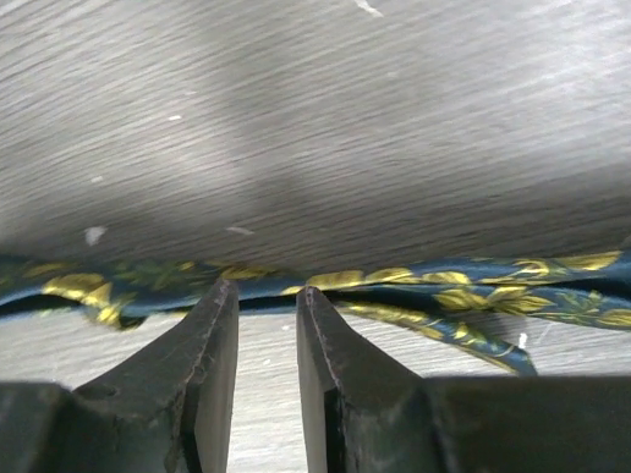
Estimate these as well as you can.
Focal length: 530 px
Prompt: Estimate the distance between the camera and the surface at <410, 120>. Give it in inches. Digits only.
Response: 7.2

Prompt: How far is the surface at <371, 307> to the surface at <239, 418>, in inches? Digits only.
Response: 4.1

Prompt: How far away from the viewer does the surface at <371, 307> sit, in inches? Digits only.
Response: 8.4

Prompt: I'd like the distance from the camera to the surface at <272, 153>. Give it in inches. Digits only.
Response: 7.6

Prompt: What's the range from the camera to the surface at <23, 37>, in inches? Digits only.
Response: 7.2

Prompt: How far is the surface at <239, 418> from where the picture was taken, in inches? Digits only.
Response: 10.5

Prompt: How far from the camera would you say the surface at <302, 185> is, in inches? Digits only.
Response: 7.8

